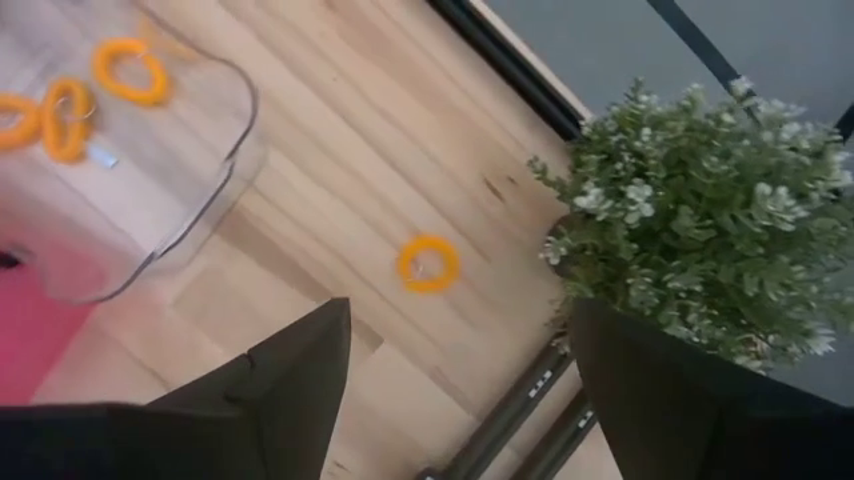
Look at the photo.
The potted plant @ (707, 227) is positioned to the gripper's right.
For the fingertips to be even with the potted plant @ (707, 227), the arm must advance 0.118 m.
